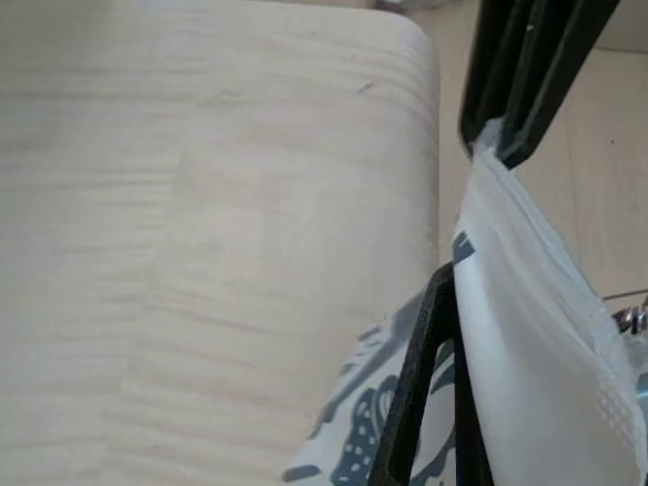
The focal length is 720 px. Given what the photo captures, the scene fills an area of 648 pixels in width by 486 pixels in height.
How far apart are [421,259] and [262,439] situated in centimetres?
11.5

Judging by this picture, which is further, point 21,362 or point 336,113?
point 336,113

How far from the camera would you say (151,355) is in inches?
12.47

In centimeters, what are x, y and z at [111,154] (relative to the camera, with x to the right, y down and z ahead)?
(-10.5, -4.4, 38.5)

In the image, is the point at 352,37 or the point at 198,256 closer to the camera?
the point at 198,256

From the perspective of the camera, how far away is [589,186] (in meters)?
1.356

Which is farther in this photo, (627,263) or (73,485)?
(627,263)

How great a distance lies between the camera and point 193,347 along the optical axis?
1.043 ft

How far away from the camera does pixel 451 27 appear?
1573 millimetres

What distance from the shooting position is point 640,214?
131.2cm

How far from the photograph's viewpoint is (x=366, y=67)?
1.387 ft

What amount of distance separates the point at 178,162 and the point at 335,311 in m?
0.119

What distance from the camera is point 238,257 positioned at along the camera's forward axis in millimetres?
345

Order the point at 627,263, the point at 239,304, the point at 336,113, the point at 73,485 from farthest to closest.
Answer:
the point at 627,263 > the point at 336,113 > the point at 239,304 > the point at 73,485

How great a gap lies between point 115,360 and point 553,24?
0.219 m

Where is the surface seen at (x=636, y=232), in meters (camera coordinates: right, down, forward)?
(0.589, -0.024, 1.289)

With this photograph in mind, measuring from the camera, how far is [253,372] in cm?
31.0

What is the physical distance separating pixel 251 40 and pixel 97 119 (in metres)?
0.100

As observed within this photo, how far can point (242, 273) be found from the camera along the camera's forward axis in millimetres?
340

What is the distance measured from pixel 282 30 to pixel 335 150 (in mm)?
100

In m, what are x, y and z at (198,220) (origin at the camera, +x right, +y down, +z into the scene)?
(-0.059, -0.011, 0.359)

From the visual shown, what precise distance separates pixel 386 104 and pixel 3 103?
0.201 m

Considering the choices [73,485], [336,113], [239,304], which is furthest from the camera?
[336,113]
